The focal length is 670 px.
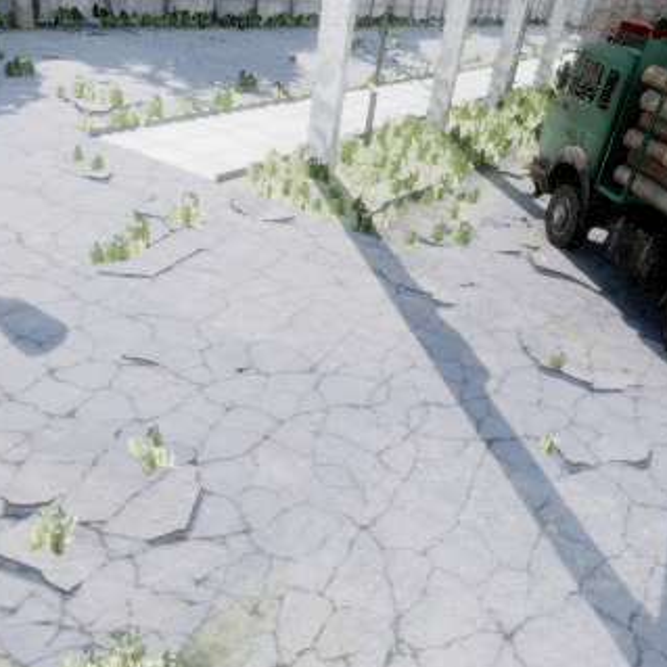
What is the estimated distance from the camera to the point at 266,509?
6.13 m

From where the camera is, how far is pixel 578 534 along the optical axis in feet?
20.7

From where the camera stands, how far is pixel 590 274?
1247cm

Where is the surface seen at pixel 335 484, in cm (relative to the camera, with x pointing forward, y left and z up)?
(654, -5, -151)

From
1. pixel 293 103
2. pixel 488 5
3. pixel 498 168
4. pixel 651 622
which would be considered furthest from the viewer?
pixel 488 5

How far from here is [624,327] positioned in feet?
35.2

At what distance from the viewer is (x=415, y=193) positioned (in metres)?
14.8

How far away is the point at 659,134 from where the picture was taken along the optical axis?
10.5 meters

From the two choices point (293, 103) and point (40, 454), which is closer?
point (40, 454)

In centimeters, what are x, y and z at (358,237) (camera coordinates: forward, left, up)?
(1231, -53, 167)

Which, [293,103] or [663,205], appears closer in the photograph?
[663,205]

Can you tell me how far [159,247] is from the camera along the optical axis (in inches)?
416

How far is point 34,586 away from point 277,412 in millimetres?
2981

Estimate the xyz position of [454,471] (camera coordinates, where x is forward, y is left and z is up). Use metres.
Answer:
(6.93, -1.32, -1.49)

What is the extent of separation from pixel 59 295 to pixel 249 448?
3.70 meters

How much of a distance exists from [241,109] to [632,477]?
14.9 meters

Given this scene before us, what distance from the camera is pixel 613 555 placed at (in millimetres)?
6115

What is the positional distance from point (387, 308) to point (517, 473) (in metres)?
3.73

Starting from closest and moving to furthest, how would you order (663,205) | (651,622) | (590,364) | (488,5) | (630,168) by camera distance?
(651,622)
(590,364)
(663,205)
(630,168)
(488,5)

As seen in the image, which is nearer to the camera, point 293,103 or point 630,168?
point 630,168

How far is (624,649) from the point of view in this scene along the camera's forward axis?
5.17 meters

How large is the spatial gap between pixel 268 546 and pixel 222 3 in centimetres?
3036

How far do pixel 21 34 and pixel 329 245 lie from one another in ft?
50.4
